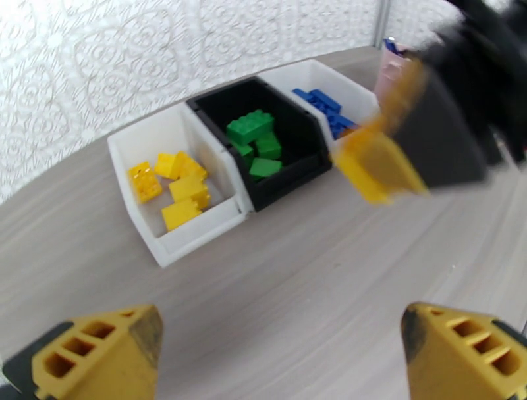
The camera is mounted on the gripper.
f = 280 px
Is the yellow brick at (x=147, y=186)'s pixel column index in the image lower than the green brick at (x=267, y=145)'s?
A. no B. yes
B.
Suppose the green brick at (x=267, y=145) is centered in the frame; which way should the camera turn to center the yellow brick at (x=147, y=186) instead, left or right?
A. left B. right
A.
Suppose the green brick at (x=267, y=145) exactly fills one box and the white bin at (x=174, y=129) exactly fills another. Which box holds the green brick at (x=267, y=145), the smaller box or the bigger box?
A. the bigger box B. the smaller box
B.
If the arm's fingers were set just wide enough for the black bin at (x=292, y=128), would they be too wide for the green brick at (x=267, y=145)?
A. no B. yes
B.
